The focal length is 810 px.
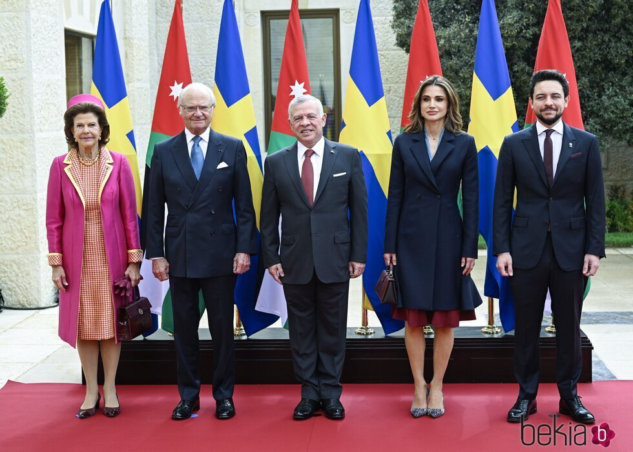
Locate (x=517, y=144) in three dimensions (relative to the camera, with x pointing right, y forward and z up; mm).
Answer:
(1028, 4121, 414)

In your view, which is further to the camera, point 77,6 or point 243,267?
point 77,6

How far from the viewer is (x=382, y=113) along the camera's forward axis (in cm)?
509

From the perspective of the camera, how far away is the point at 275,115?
512 cm

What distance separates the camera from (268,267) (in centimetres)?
432

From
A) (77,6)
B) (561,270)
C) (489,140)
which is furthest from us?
(77,6)

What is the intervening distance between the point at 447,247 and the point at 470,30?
247 inches

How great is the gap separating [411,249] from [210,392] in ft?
4.91

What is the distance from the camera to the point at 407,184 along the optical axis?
14.1ft

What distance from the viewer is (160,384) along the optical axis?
497cm

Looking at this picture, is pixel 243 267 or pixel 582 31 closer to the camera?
pixel 243 267

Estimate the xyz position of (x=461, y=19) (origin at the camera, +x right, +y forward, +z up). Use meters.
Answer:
(1.77, 9.83, 2.52)

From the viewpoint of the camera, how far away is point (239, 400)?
4664 mm

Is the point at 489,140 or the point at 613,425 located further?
the point at 489,140

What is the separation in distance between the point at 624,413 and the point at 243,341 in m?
2.21

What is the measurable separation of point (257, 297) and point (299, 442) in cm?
120

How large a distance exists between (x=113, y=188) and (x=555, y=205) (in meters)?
2.32

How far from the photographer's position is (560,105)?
4066mm

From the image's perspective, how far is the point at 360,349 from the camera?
490cm

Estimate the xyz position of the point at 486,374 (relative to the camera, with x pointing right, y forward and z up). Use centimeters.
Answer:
(102, 485, -89)

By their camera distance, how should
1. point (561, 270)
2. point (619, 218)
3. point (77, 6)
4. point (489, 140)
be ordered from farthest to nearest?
point (619, 218), point (77, 6), point (489, 140), point (561, 270)

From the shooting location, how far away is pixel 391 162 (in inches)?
173

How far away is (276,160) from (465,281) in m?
1.19
